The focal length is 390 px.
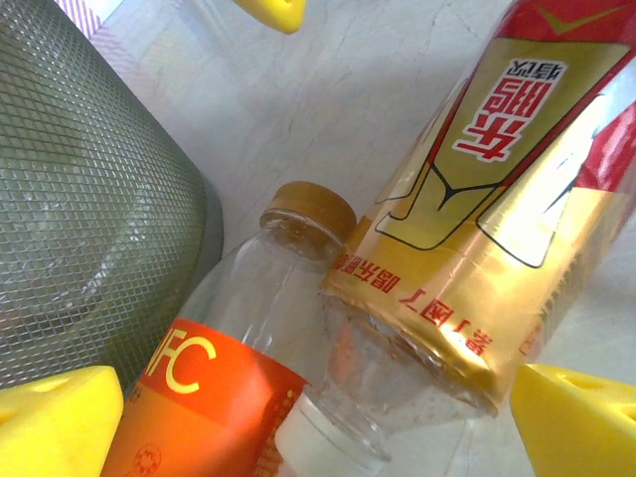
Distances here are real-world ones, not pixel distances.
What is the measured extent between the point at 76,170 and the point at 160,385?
8.1 centimetres

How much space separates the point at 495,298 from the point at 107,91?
17.0 cm

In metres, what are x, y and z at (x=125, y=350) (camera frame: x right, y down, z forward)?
(-0.081, 0.048, 0.168)

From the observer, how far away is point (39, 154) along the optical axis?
12.6 cm

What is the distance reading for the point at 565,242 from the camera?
3.89 inches

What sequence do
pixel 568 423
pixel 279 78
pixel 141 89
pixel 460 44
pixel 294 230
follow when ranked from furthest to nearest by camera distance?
pixel 141 89, pixel 279 78, pixel 460 44, pixel 294 230, pixel 568 423

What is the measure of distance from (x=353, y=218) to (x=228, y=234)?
93 millimetres

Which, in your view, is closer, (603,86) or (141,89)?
(603,86)

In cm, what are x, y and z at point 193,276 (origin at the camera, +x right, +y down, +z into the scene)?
(-6.0, 1.9, 19.8)

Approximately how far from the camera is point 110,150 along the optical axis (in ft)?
0.511

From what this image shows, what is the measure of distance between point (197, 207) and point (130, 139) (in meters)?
0.053

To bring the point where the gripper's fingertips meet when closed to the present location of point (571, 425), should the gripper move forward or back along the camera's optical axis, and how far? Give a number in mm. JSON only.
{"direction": "back", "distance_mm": 19}

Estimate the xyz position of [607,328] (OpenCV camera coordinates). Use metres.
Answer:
(0.095, 0.029, 0.125)

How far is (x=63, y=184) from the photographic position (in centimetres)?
13.3

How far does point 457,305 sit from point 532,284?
0.068 feet

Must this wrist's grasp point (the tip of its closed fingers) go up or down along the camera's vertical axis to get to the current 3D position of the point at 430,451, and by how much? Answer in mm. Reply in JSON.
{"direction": "down", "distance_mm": 37}

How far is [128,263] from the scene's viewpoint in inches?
6.31

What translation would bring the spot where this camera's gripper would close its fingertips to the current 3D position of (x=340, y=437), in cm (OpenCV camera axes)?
(0.7, 1.8, 1.1)

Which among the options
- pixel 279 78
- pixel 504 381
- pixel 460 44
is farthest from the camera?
pixel 279 78

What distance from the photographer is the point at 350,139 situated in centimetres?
22.6

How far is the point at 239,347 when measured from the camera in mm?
123

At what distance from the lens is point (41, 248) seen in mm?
129

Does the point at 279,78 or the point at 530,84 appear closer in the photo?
the point at 530,84

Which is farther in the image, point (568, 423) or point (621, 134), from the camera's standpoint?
point (621, 134)

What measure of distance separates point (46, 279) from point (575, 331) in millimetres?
180

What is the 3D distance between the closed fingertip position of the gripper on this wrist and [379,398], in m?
0.023

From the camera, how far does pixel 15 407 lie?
7.0 cm
